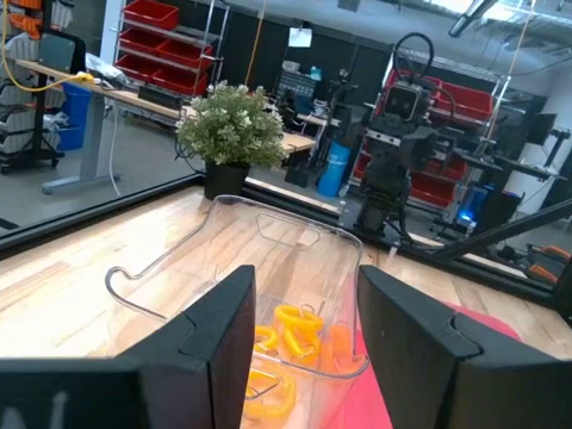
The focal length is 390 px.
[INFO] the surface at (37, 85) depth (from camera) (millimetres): 2498
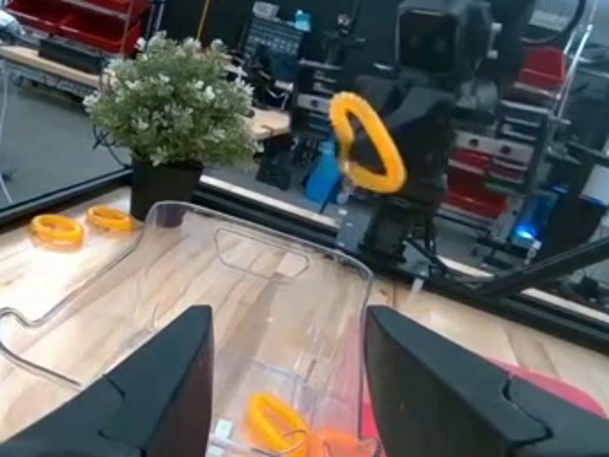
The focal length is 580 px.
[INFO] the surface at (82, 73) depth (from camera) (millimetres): 2024
